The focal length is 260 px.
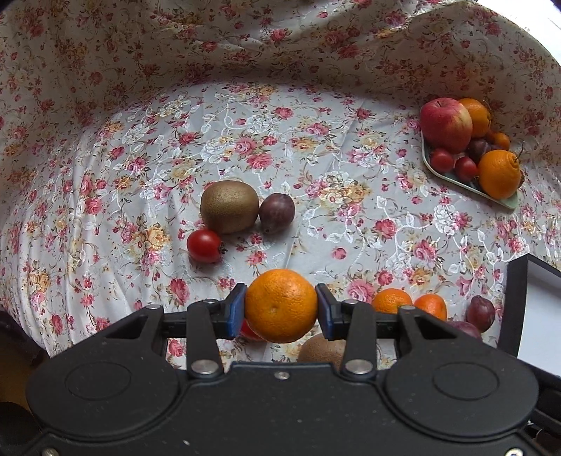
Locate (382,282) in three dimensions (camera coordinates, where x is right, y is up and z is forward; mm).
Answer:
(99, -53, 243)

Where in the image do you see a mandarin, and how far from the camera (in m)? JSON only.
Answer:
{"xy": [280, 305], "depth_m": 0.118}

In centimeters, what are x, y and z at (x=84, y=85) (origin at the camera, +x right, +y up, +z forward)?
(-35.0, 25.2, 30.7)

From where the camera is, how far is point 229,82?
35.6 cm

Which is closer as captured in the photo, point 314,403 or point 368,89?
point 314,403

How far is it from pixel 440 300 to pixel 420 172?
16.8 centimetres

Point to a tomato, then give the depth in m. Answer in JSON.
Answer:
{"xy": [204, 246], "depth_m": 0.230}

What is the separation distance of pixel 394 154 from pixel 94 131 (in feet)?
1.549

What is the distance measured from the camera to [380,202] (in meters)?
0.277

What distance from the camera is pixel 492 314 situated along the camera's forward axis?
199mm

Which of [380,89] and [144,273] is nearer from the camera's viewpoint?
[144,273]

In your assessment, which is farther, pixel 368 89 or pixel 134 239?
pixel 368 89

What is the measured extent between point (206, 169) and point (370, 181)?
19.1 centimetres

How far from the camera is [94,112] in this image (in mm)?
355

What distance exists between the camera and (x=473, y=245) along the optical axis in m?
0.257

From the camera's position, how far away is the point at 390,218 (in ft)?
0.886

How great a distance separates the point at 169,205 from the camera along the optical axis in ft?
0.898

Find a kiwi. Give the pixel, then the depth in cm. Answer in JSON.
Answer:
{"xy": [230, 207], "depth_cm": 23.1}

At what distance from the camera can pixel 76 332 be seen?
0.204 m

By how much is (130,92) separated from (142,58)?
6.6 centimetres

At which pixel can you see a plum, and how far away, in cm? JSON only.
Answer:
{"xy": [276, 212], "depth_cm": 24.1}
